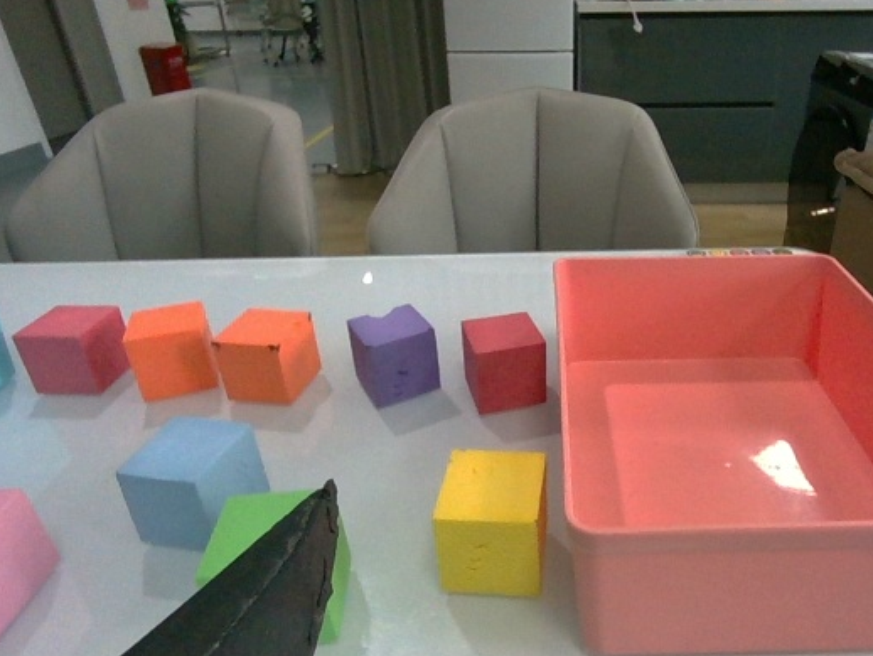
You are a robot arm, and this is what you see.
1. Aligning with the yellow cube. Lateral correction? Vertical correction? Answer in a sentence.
Lining the jaws up with the yellow cube requires a translation of 3.3 centimetres to the left and 20.1 centimetres down.
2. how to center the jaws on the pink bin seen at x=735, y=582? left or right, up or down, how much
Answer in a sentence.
Lining the jaws up with the pink bin requires a translation of 9.0 centimetres to the right and 19.6 centimetres down.
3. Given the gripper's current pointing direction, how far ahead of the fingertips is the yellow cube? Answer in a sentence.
The forward distance from the fingertips along the approach axis to the yellow cube is 19.8 centimetres.
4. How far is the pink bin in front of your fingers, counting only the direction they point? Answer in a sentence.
The pink bin lies ahead of the gripper tips, along the gripper axis, by 15.2 centimetres.
